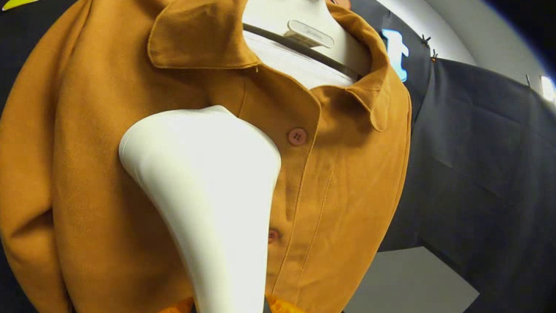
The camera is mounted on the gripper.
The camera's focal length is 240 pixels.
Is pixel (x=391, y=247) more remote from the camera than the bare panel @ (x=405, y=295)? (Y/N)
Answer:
Y
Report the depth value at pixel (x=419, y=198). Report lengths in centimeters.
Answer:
101.9cm
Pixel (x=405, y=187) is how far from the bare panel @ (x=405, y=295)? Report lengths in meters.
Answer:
0.829m
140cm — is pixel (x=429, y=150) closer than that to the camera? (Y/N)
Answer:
Y
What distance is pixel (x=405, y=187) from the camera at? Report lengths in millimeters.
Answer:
1054mm
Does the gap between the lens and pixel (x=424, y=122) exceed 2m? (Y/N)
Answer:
N
